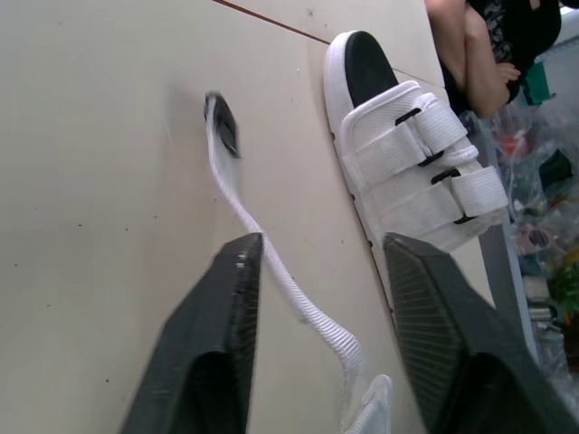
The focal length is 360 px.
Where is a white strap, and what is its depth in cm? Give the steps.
Pixel: (479, 192)
Edges: (472, 173), (486, 212)
Span in pixels = √((486 − 472)² + (212 − 173)²) = 41 px
Real span ≈ 2.4 cm
Distance = focal length × real span / span in pixels = 360 × 2.4 / 41 = 21.1 cm
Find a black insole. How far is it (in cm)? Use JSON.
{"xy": [371, 77], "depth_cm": 24.4}
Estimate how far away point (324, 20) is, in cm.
25.0
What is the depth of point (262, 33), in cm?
19.2
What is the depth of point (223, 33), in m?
0.165
